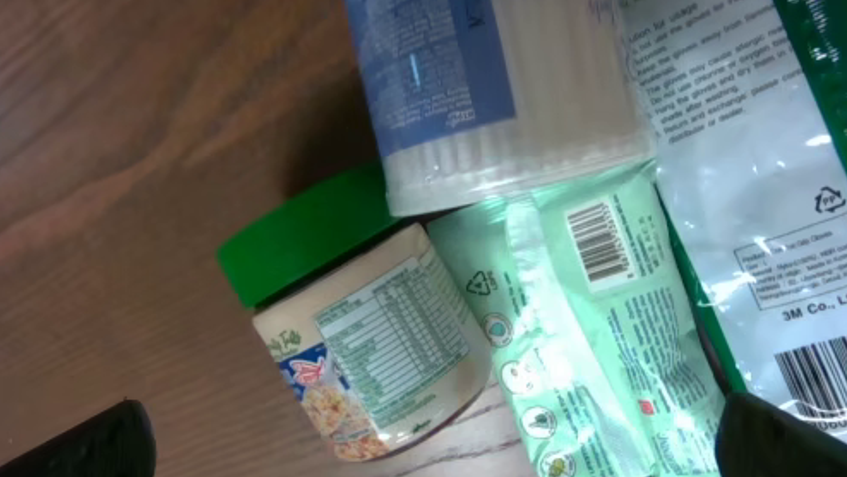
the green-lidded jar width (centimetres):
6.1
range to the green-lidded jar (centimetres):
16.5
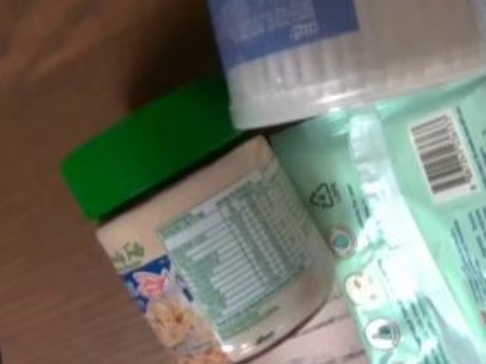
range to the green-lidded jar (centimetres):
16.5
